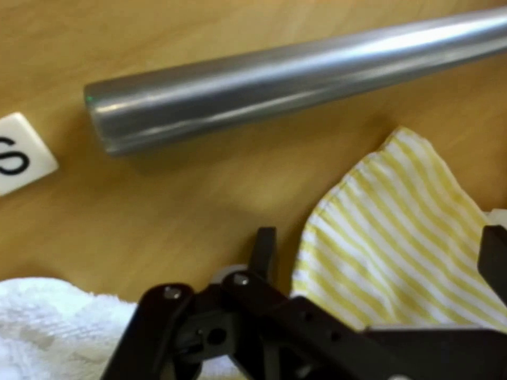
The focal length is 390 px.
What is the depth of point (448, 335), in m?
0.09
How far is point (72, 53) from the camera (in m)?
0.11
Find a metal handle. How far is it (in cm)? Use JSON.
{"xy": [161, 106], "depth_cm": 10.8}
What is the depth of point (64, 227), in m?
0.12
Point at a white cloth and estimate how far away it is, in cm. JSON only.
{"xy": [46, 328], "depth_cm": 11.9}
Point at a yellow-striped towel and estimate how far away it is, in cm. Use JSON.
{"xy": [386, 268], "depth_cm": 17.6}
